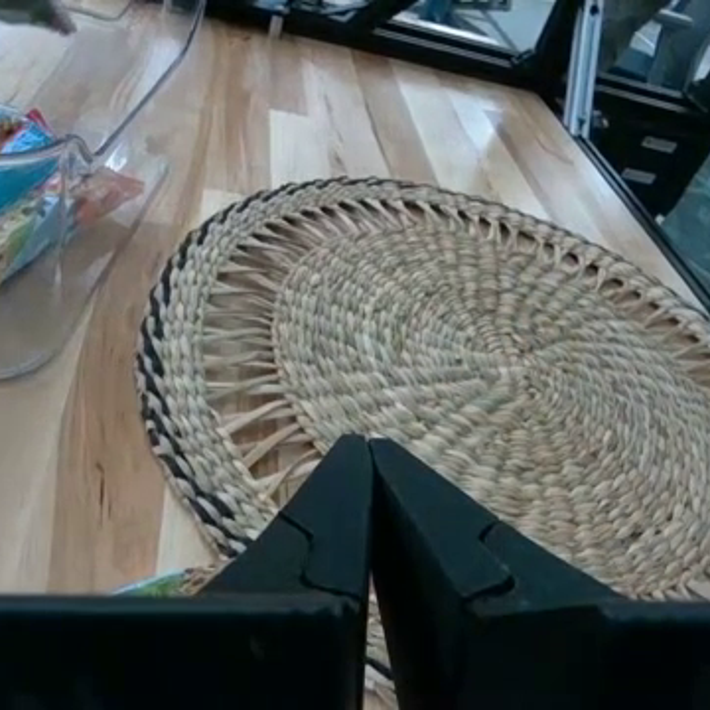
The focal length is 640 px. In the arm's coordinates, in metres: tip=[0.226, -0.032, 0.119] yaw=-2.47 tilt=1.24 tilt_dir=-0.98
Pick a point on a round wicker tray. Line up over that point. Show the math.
Round wicker tray: pixel (531, 375)
Spot straight below the gripper: below the picture
Offset right in the picture ≈ 0.133 m
Offset up in the picture ≈ 0.188 m
Picture right, in the arm's axes = (cos(yaw), sin(yaw)) = (cos(-2.47), sin(-2.47)) = (-0.783, -0.622)
Picture up, in the arm's axes = (-sin(yaw), cos(yaw)) = (0.622, -0.783)
Move = offset right × picture right + offset up × picture up = 0.133 × (-0.783, -0.622) + 0.188 × (0.622, -0.783) = (0.013, -0.230) m
Goal = tip + move = (0.226, -0.032) + (0.013, -0.230) = (0.239, -0.262) m
Distance to move = √(0.013² + (-0.230)²) = 0.230 m
Lined up to begin with (within 0.02 m)? 0.230 ≥ 0.02, so no
